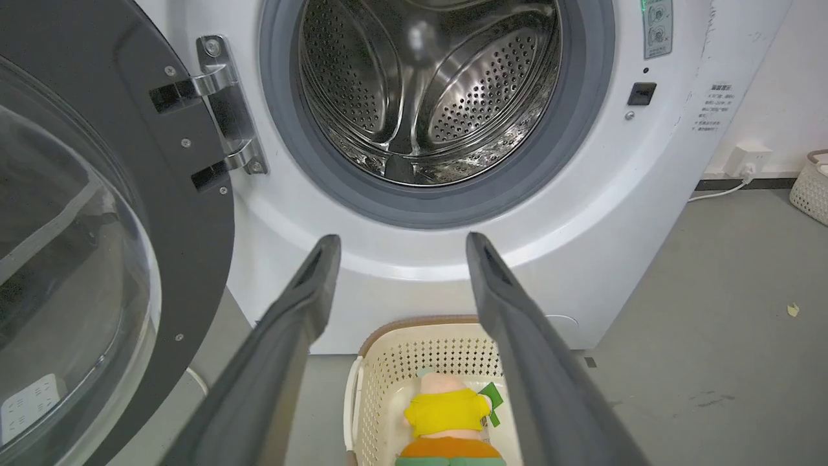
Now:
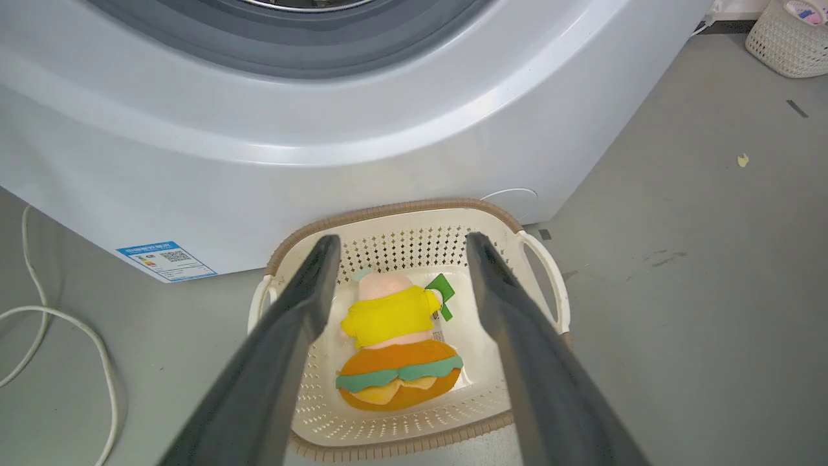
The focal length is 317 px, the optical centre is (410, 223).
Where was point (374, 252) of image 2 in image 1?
[436, 354]
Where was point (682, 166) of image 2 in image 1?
[728, 310]
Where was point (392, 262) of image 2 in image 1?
[449, 366]
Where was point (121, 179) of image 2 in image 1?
[288, 274]
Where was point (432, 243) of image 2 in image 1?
[485, 354]
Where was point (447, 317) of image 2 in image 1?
[495, 423]
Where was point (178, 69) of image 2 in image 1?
[347, 218]
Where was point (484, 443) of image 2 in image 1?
out of view
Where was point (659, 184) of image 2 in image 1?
[704, 326]
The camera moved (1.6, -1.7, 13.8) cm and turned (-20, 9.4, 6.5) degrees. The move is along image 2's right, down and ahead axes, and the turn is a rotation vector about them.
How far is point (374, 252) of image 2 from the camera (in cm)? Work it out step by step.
Match in image 1: (436, 354)
Lens distortion: small
With the camera's turn undone = (436, 354) rotated by (20, -9.4, -6.5) degrees = (391, 236)
Parallax in x = 391 - 374 = 17 px
Pixels from centre = 391 - 410 = -19 px
Depth = (focal length × move right - pixels from centre × move ahead) / parallax = (317 × 1.6 - (-19) × 13.8) / 17 = (507.2 - (-262.2)) / 17 = 769.4 / 17 = 45.3 cm
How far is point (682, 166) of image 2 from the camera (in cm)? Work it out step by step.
Match in image 1: (728, 310)
Lens distortion: too large to triangulate
Estimated depth ≈ 62.9 cm
